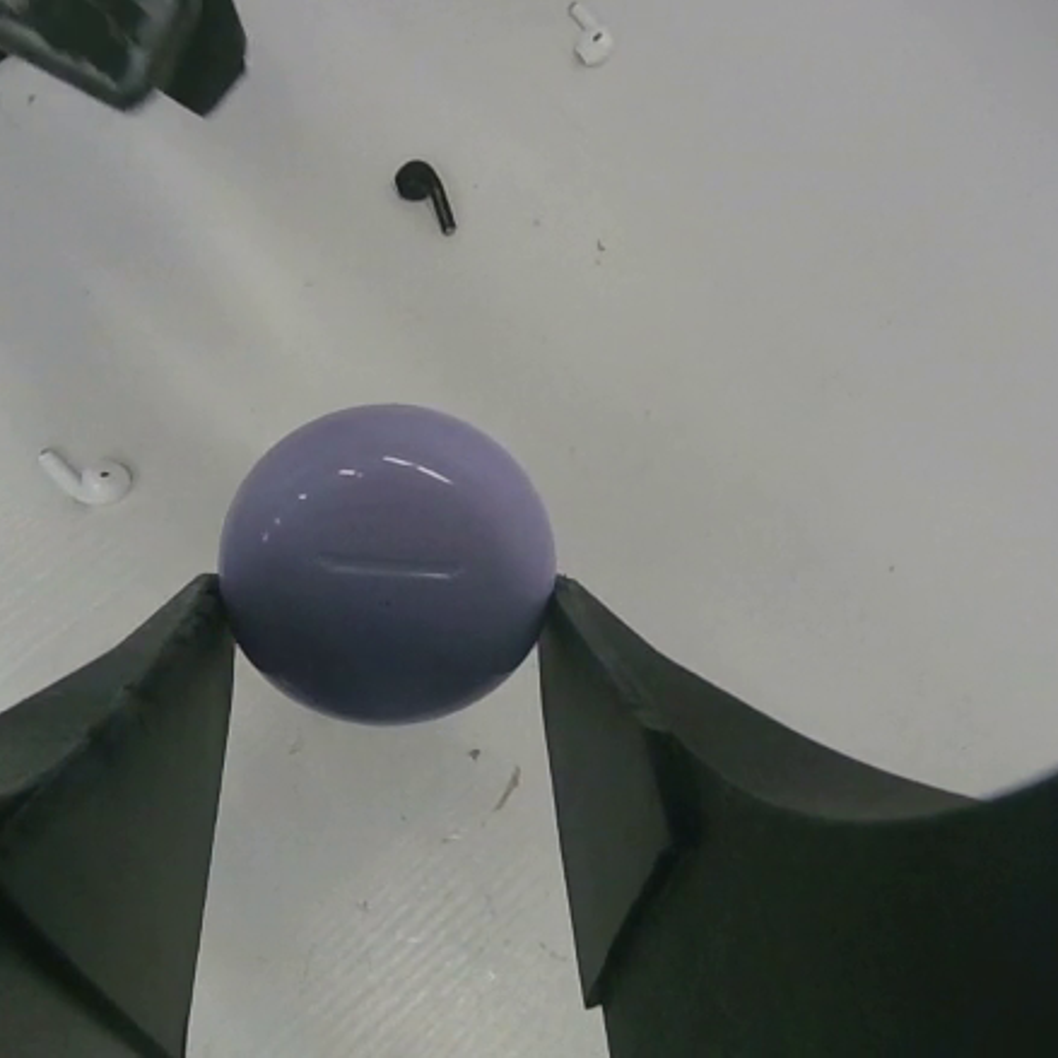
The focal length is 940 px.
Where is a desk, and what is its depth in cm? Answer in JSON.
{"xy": [830, 336], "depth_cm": 38.6}
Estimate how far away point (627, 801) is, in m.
0.095
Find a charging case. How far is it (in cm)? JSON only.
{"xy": [389, 533], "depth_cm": 12.7}
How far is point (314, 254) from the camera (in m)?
0.367
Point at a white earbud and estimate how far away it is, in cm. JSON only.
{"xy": [85, 478], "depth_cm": 32.6}
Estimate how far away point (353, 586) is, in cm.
12.9
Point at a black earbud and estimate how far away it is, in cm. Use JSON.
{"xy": [425, 191], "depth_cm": 37.5}
